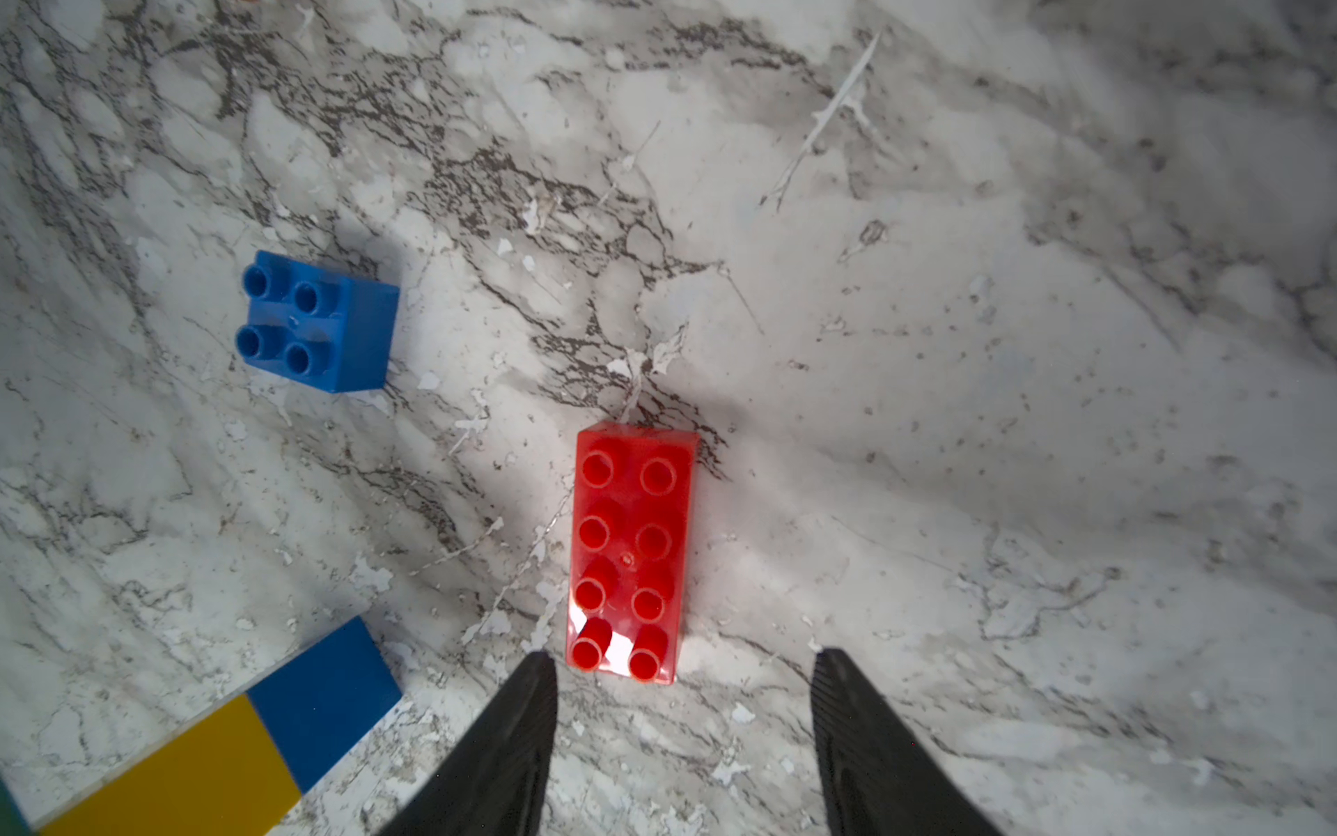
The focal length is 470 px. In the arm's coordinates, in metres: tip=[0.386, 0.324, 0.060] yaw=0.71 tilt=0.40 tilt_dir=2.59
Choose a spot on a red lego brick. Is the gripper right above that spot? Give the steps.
Red lego brick: pixel (628, 549)
Going straight down, the gripper lands at: (695, 578)
Error right in the image ≈ -0.017 m
Error up in the image ≈ 0.014 m
Image right, in the arm's axes = (cos(yaw), sin(yaw)) = (cos(0.71), sin(0.71)) = (0.758, 0.652)
Image up, in the arm's axes = (-sin(yaw), cos(yaw)) = (-0.652, 0.758)
Move = error right · image right + error up · image up = -0.017 · (0.758, 0.652) + 0.014 · (-0.652, 0.758) = (-0.022, 0.000) m
Goal = tip + move = (0.386, 0.324) + (-0.022, 0.000) = (0.364, 0.324) m
Length of the move = √((-0.022)² + 0.000²) = 0.022 m
Lined up (within 0.02 m)? 0.022 ≥ 0.02, so no
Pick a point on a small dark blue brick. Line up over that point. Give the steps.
Small dark blue brick: pixel (316, 322)
Going straight down, the gripper lands at: (695, 578)
Error right in the image ≈ -0.107 m
Error up in the image ≈ 0.071 m
Image right, in the arm's axes = (cos(yaw), sin(yaw)) = (cos(0.71), sin(0.71)) = (0.758, 0.652)
Image up, in the arm's axes = (-sin(yaw), cos(yaw)) = (-0.652, 0.758)
Move = error right · image right + error up · image up = -0.107 · (0.758, 0.652) + 0.071 · (-0.652, 0.758) = (-0.127, -0.016) m
Goal = tip + move = (0.386, 0.324) + (-0.127, -0.016) = (0.259, 0.308) m
Length of the move = √((-0.127)² + (-0.016)²) = 0.128 m
Lined up already (within 0.02 m)? 0.128 ≥ 0.02, so no
